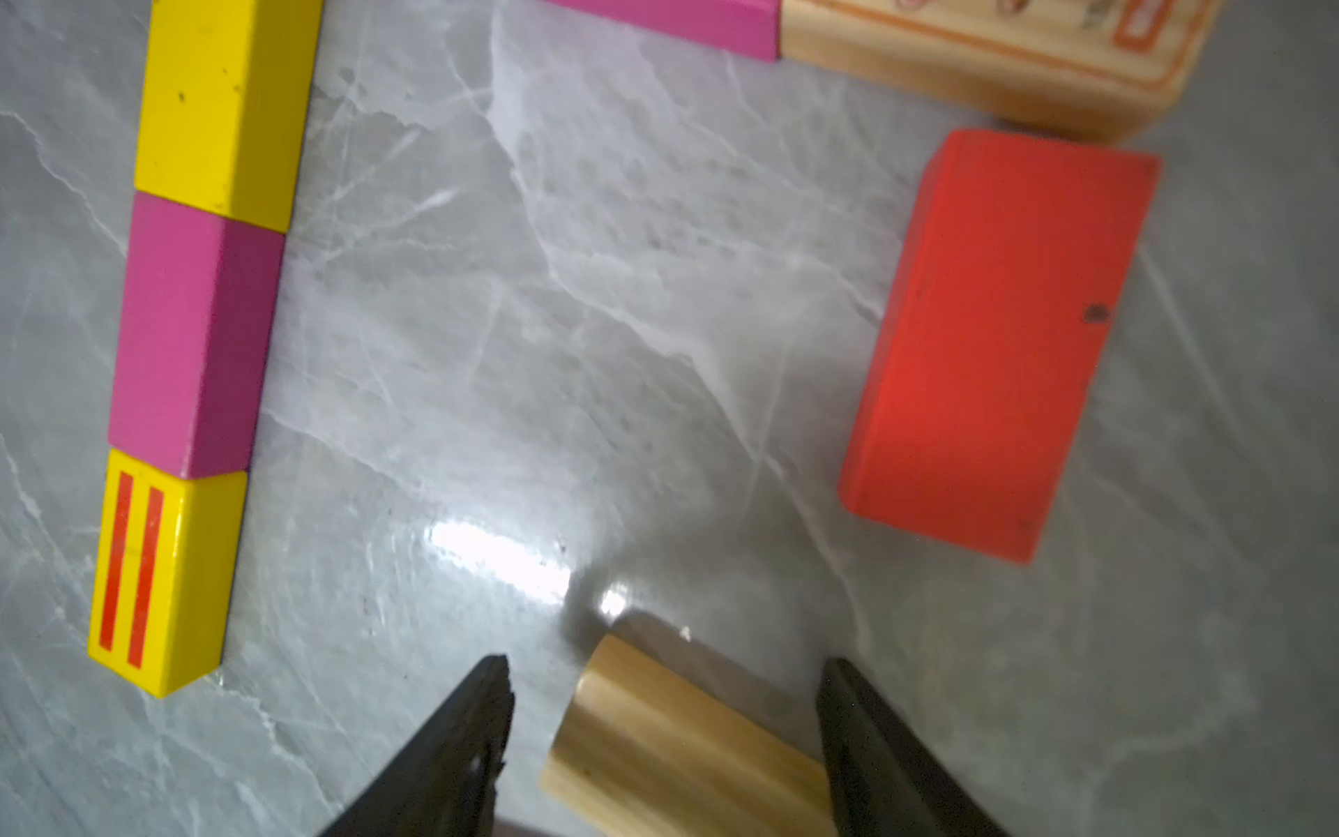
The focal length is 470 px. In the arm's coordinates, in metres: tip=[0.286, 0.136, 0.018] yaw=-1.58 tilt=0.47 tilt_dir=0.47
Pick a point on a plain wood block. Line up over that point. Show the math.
Plain wood block: at (675, 748)
Spot straight below the gripper: (671, 676)
Error right in the image ≈ 0.002 m
Error up in the image ≈ -0.010 m
Image right, in the arm's axes = (cos(yaw), sin(yaw)) = (cos(-1.58), sin(-1.58)) = (-0.009, -1.000)
Image up, in the arm's axes = (-sin(yaw), cos(yaw)) = (1.000, -0.009)
Move = error right × image right + error up × image up = 0.002 × (-0.009, -1.000) + (-0.010) × (1.000, -0.009) = (-0.010, -0.002) m
Goal = tip + move = (0.286, 0.136) + (-0.010, -0.002) = (0.276, 0.134) m
Length of the move = √((-0.010)² + (-0.002)²) = 0.010 m
Lined up already (within 0.02 m)? 0.010 < 0.02, so yes
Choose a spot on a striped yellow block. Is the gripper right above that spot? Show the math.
Striped yellow block: at (167, 573)
Spot straight below the gripper: (671, 676)
Error right in the image ≈ -0.129 m
Error up in the image ≈ 0.012 m
Image right, in the arm's axes = (cos(yaw), sin(yaw)) = (cos(-1.58), sin(-1.58)) = (-0.009, -1.000)
Image up, in the arm's axes = (-sin(yaw), cos(yaw)) = (1.000, -0.009)
Move = error right × image right + error up × image up = -0.129 × (-0.009, -1.000) + 0.012 × (1.000, -0.009) = (0.013, 0.129) m
Goal = tip + move = (0.286, 0.136) + (0.013, 0.129) = (0.299, 0.265) m
Length of the move = √(0.013² + 0.129²) = 0.130 m
Lined up (within 0.02 m)? 0.130 ≥ 0.02, so no
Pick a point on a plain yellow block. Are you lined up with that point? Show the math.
Plain yellow block: at (225, 100)
Spot straight below the gripper: (671, 676)
Error right in the image ≈ -0.099 m
Error up in the image ≈ 0.115 m
Image right, in the arm's axes = (cos(yaw), sin(yaw)) = (cos(-1.58), sin(-1.58)) = (-0.009, -1.000)
Image up, in the arm's axes = (-sin(yaw), cos(yaw)) = (1.000, -0.009)
Move = error right × image right + error up × image up = -0.099 × (-0.009, -1.000) + 0.115 × (1.000, -0.009) = (0.116, 0.098) m
Goal = tip + move = (0.286, 0.136) + (0.116, 0.098) = (0.402, 0.234) m
Length of the move = √(0.116² + 0.098²) = 0.152 m
Lined up (within 0.02 m)? 0.152 ≥ 0.02, so no
